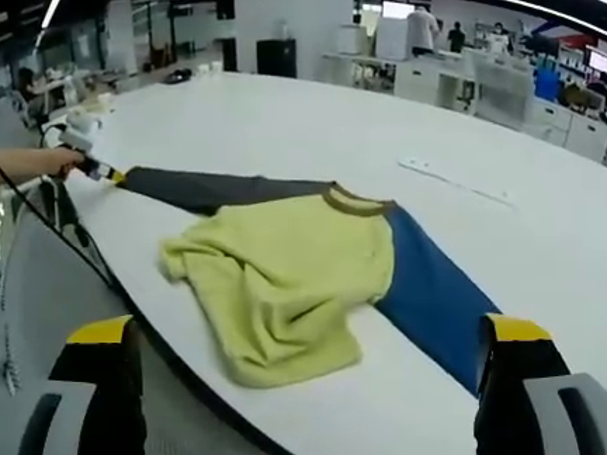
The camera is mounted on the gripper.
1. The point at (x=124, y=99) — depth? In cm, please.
126.7 centimetres
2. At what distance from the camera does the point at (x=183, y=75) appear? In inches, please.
57.4 inches
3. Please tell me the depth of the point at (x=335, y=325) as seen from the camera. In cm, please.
30.6 centimetres
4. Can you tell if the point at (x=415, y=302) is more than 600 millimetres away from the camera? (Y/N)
N
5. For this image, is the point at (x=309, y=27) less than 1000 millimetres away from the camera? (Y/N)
N
